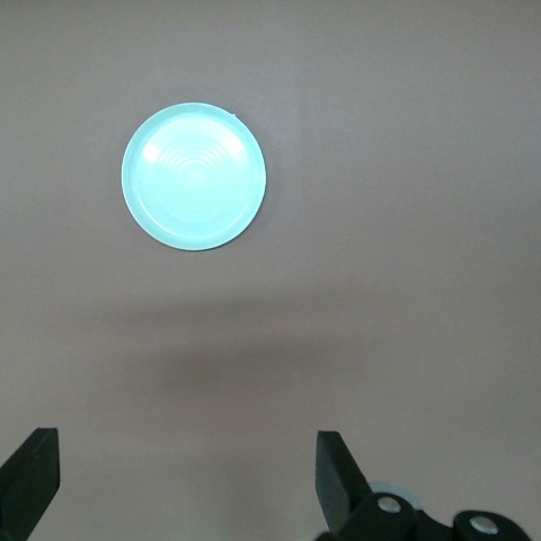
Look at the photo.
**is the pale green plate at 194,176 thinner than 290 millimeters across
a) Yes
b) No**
a

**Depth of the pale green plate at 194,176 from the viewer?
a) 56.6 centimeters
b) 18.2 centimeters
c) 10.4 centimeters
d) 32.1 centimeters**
a

